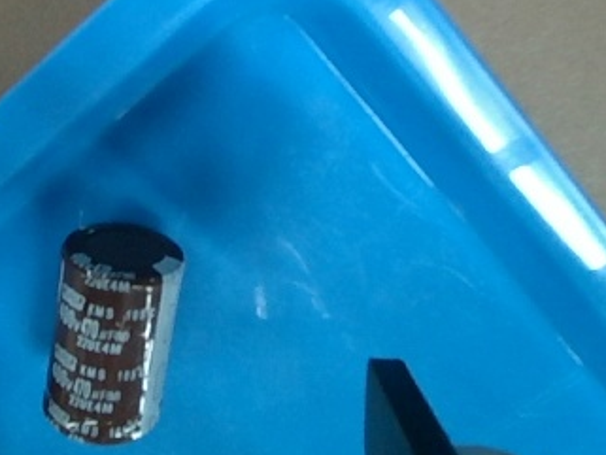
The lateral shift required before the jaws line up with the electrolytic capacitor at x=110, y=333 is 0.4 inches to the left.
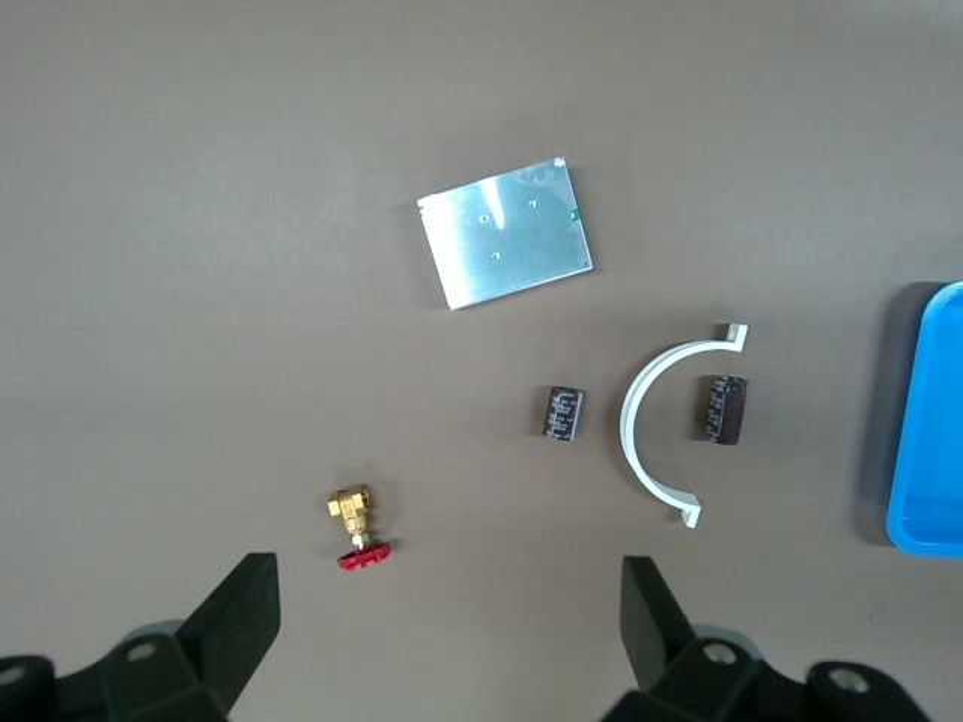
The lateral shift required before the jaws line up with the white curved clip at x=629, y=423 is 5.6 inches to the right.
